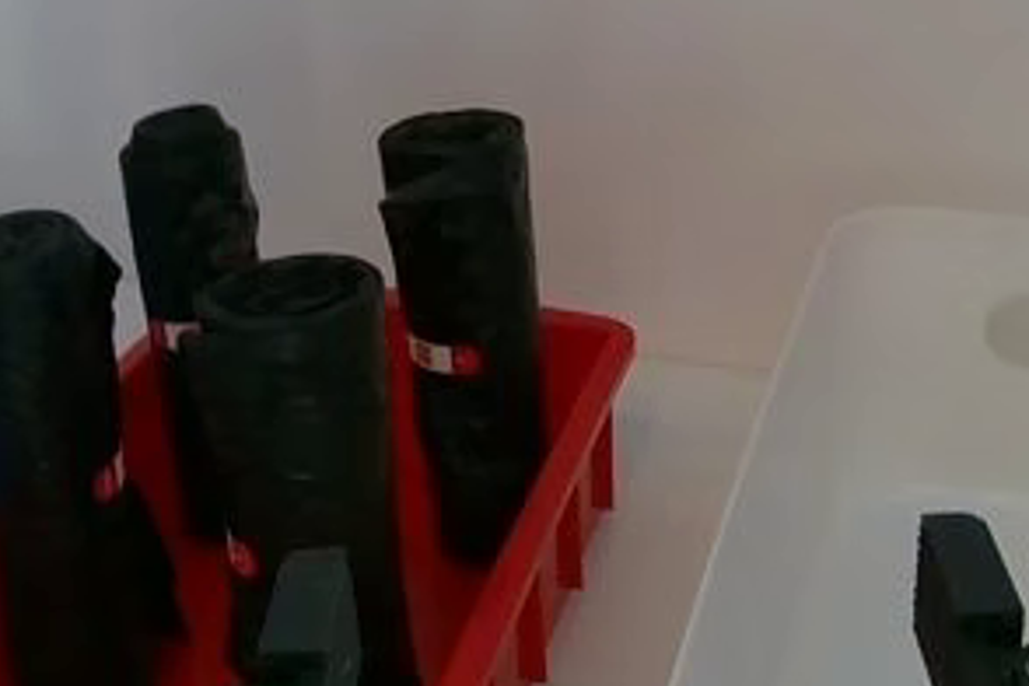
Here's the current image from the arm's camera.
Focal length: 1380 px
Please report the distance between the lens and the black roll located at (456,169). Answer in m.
Its depth is about 0.427 m.
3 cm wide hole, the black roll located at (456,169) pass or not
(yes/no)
no
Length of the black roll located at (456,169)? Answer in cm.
About 15.8 cm.
